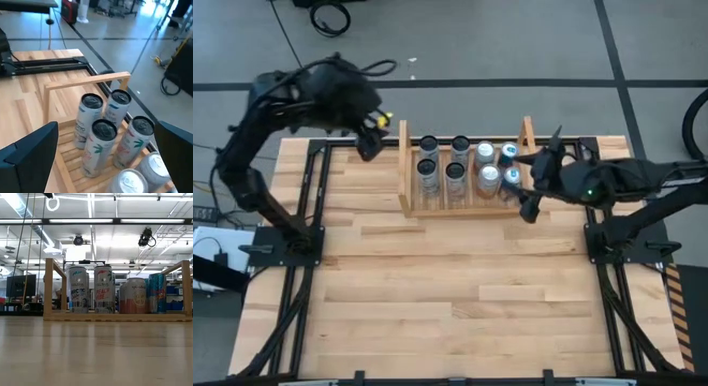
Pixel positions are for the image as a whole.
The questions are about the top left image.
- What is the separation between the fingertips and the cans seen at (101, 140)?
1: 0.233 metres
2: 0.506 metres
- 1
